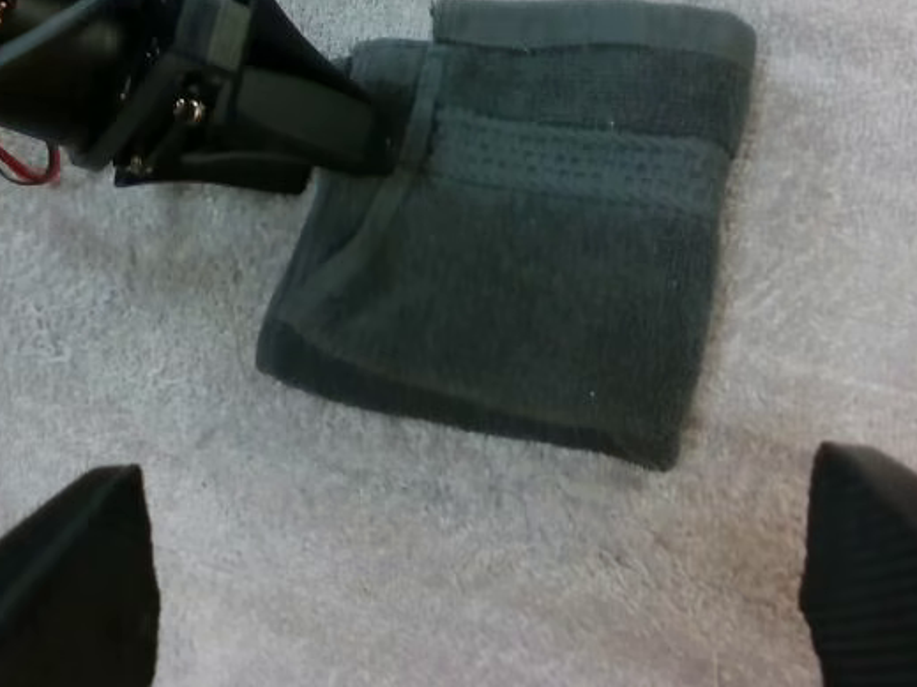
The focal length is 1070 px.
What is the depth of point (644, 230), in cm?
36.9
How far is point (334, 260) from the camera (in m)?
0.400
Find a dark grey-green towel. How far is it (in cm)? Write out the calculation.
Location: (515, 285)
Endpoints: (464, 426), (552, 2)
Span in pixels = sqrt((552 - 464)^2 + (426 - 2)^2) = 433 px
True span: about 16.2 cm
Depth = focal length * true span / span in pixels = 1070 * 16.2 / 433 = 40.0 cm
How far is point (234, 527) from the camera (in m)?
0.400
